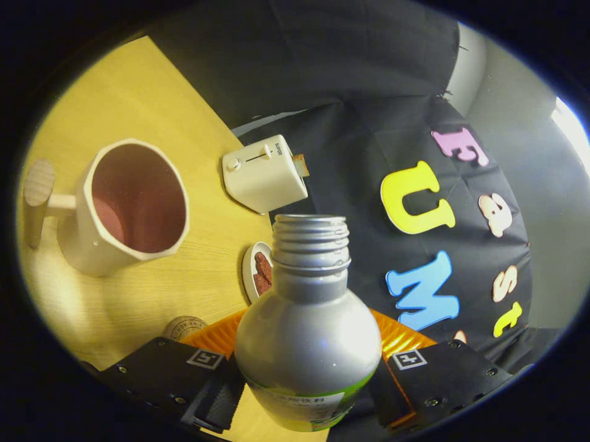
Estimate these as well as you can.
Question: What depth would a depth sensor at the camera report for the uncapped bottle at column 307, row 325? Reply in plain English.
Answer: About 6.7 centimetres.

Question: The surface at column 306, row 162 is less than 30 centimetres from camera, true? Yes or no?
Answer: no

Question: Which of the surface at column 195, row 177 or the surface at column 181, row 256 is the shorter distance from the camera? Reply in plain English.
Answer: The surface at column 181, row 256 is in front.

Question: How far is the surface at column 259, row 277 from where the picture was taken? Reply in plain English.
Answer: Maybe 38.6 centimetres.

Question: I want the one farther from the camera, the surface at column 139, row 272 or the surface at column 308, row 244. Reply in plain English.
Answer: That would be the surface at column 139, row 272.

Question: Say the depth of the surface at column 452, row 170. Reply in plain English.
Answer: I'd say 71.2 centimetres.

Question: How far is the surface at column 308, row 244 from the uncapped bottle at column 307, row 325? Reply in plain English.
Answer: 3.6 centimetres or so.

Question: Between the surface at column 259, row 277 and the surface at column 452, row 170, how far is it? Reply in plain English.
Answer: approx 96.8 centimetres

